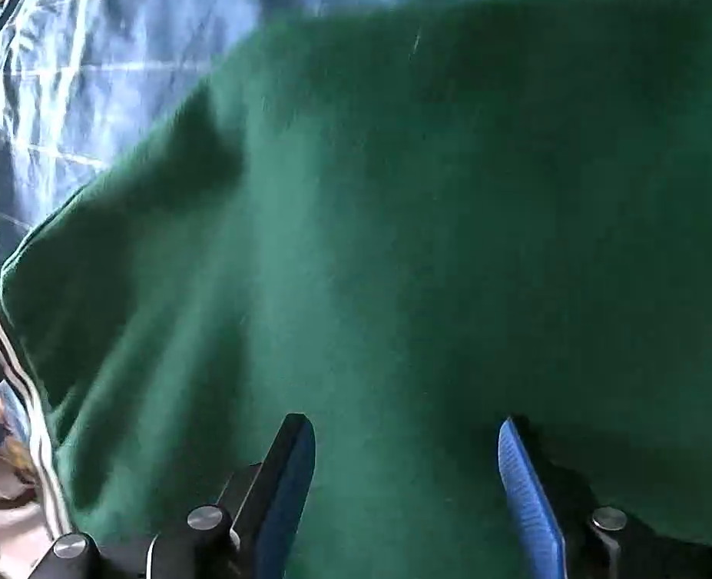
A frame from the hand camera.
farther from viewpoint point (189, 571) vs the dark green garment at (485, 213) = the dark green garment at (485, 213)
depth of point (654, 460) = 4.5 in
point (356, 277) depth = 5.9 in
nearer item, point (541, 164) vs point (373, 465) = point (541, 164)
point (183, 474) depth = 7.7 in
point (19, 178) z distance from camera = 14.1 in
